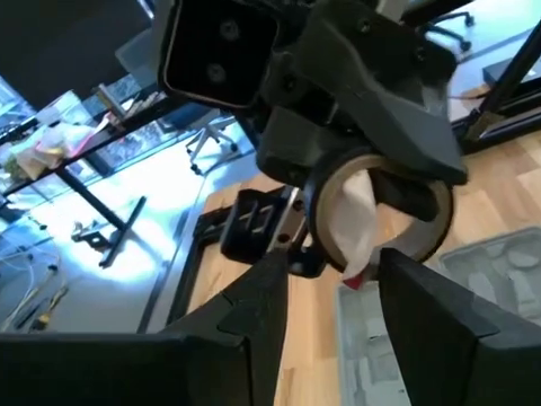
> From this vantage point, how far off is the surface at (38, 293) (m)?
2.92 m
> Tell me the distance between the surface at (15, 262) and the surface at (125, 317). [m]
2.11 m
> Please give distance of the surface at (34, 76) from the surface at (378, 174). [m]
3.42 m
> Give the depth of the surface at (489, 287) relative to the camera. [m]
0.37 m
